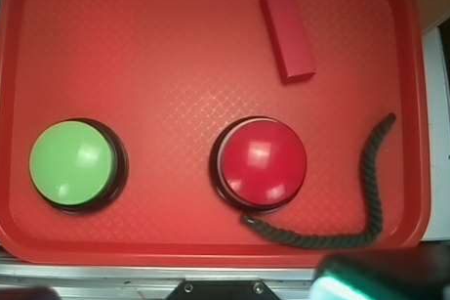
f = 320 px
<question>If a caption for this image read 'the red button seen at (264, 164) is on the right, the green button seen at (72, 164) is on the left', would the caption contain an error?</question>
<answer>no</answer>
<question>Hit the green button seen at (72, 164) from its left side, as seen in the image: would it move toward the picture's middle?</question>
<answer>yes</answer>
